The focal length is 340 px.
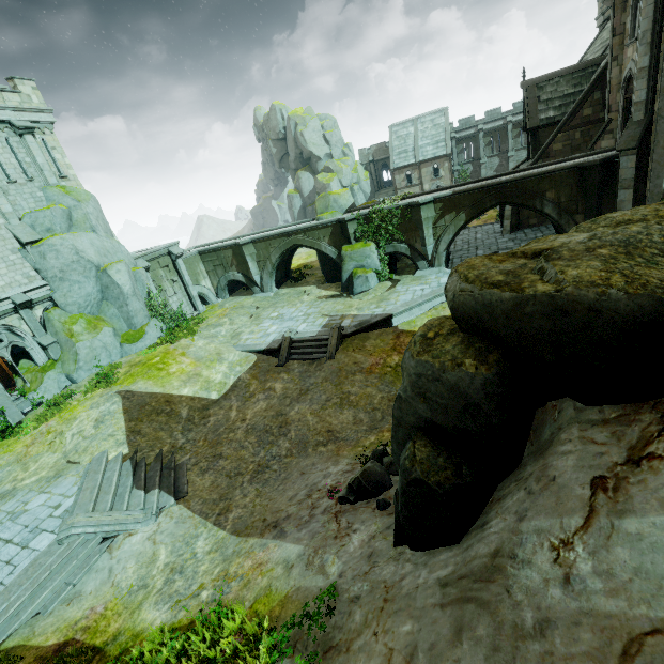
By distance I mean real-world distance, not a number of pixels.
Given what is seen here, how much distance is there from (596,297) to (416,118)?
2263 inches

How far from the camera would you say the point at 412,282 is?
23180mm

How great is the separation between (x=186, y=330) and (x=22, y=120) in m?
14.7

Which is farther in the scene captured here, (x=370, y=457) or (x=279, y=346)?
(x=279, y=346)

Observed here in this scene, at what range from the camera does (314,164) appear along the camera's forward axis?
54.7m

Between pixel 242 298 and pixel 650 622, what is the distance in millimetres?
30272

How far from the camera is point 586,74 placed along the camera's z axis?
23.6 metres

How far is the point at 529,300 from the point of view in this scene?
3.83 m

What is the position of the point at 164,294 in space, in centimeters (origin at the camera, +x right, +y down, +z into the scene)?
(-1302, -293, 2656)

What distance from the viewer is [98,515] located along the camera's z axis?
10.9 meters

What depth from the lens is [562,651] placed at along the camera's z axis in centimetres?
275

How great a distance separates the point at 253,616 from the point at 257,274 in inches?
996

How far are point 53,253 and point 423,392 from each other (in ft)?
74.2

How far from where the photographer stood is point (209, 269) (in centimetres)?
3093

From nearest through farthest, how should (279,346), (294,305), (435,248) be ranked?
(279,346), (435,248), (294,305)

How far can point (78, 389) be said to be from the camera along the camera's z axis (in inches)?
750

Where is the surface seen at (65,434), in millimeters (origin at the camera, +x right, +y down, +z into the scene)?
(-12305, 4732, 15886)

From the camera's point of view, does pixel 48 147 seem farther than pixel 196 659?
Yes

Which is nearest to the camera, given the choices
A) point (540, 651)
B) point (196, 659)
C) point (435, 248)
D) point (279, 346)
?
point (540, 651)

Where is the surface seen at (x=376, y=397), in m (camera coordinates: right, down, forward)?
(1.98, 2.86, 15.08)

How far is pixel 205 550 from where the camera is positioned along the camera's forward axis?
9.65m

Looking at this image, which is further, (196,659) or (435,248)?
(435,248)

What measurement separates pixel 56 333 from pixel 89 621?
16.3 m
